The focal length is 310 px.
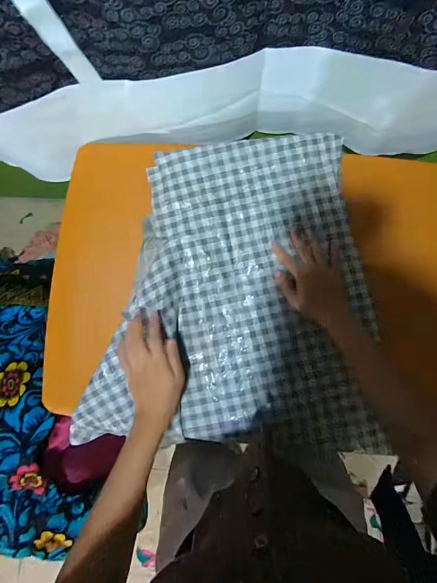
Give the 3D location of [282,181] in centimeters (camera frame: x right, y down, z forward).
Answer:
(11.0, -18.8, 50.4)

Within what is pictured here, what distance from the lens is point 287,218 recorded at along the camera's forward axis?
0.507 metres

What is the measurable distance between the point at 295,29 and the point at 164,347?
442 millimetres

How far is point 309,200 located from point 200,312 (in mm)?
262

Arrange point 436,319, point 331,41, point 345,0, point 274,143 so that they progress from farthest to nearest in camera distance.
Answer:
point 436,319, point 274,143, point 331,41, point 345,0

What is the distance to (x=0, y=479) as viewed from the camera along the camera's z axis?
1.906 ft

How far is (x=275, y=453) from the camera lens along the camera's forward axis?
50.3 centimetres

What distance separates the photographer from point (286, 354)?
507mm

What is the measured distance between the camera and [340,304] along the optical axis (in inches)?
19.54

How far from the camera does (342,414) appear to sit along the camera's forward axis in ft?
1.620

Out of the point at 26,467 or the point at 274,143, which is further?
the point at 26,467

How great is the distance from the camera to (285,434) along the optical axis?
1.649 feet

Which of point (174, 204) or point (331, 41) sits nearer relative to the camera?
point (331, 41)

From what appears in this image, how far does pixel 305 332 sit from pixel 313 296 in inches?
2.34

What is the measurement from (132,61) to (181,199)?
0.206 m

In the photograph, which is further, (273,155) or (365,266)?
(365,266)

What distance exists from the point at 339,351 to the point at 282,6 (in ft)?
1.496

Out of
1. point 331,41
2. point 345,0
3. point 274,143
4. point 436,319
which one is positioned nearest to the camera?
point 345,0

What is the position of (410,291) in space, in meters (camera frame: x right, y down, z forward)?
(0.354, -0.002, 0.565)

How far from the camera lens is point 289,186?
50.4cm

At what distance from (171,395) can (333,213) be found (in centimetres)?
38.2

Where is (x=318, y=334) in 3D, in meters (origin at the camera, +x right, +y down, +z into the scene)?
(0.161, 0.067, 0.498)

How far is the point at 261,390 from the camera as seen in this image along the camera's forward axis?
0.506 m
